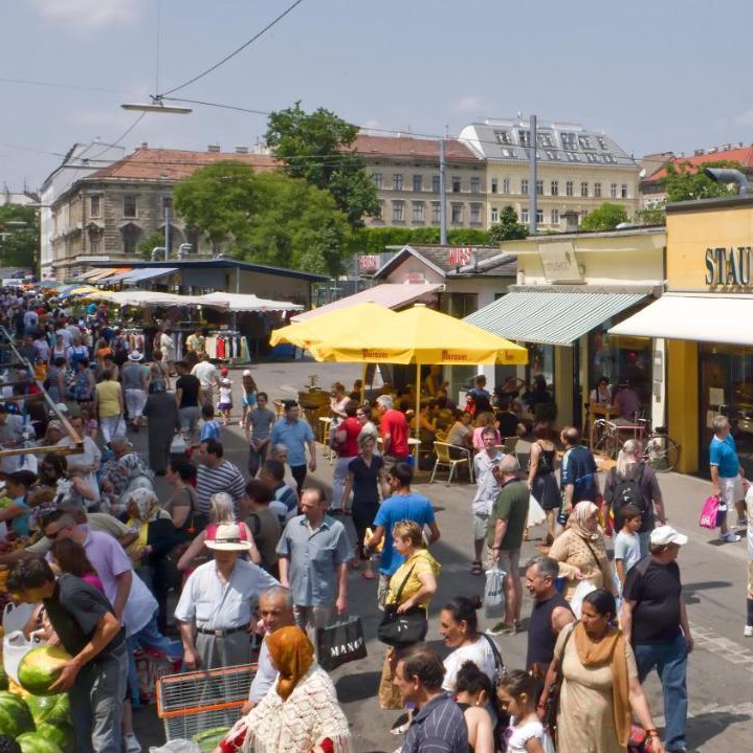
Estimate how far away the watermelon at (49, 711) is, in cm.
684.0
